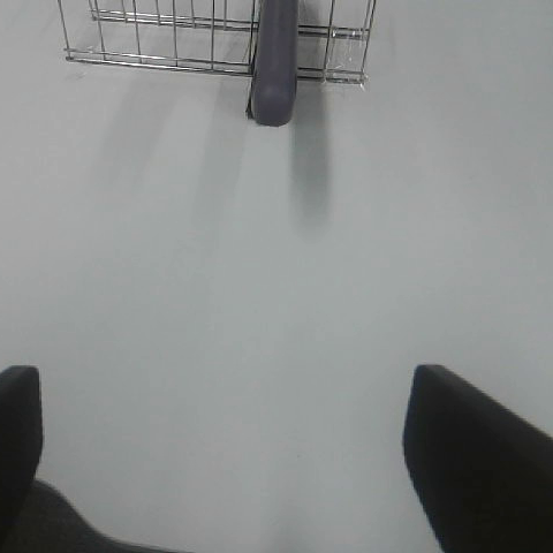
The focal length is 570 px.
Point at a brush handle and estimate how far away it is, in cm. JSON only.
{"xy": [274, 57], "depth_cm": 37.1}
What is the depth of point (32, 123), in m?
0.53
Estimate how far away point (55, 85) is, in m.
0.56
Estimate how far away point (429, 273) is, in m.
0.43
